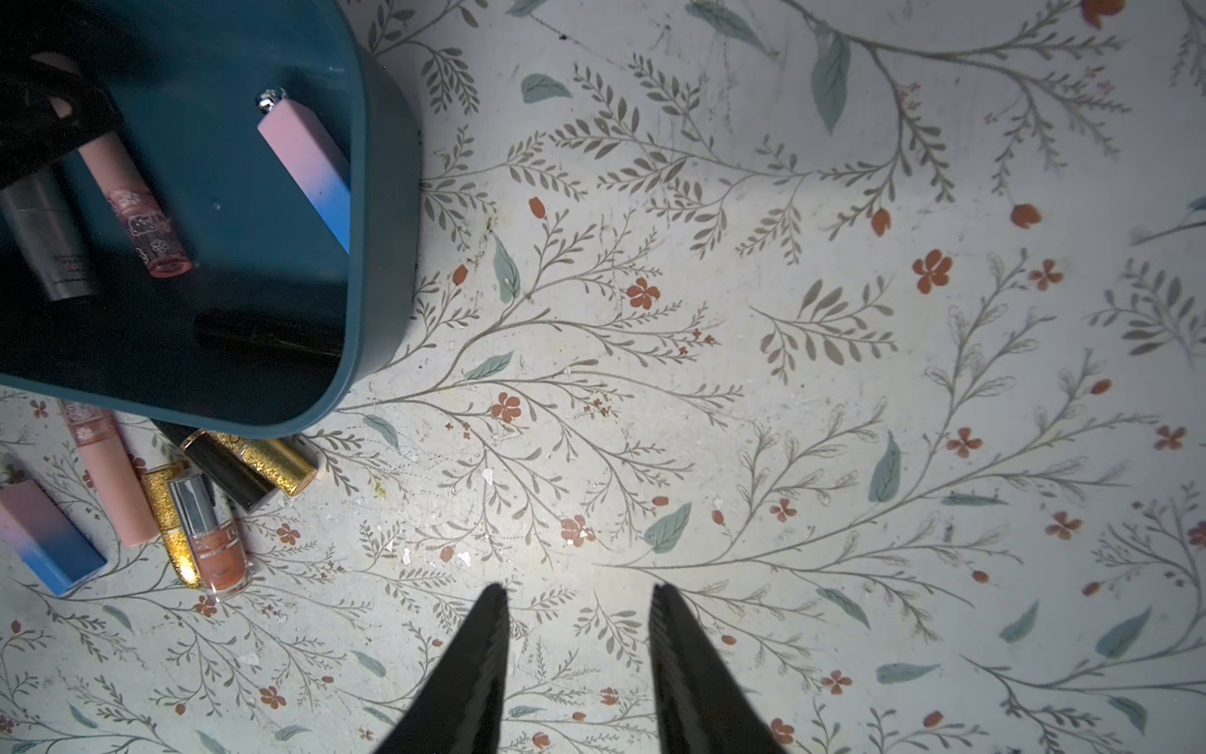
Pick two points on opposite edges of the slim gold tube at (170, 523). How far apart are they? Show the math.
Physical size ≈ 6.6 cm
Edge pixels: (161, 466), (180, 579)
Size in the image = √((180 - 161)² + (579 - 466)²) = 115 px
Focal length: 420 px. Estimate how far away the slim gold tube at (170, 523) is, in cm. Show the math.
Distance from the camera = focal length × physical size / size in the image = 420 × 6.6 / 115 = 24.1 cm
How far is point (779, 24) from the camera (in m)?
0.178
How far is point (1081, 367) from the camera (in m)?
0.191
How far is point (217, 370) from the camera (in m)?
0.211
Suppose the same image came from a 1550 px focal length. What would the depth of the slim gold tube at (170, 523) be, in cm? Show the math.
Distance from the camera = focal length × physical size / size in the image = 1550 × 6.6 / 115 = 89.0 cm
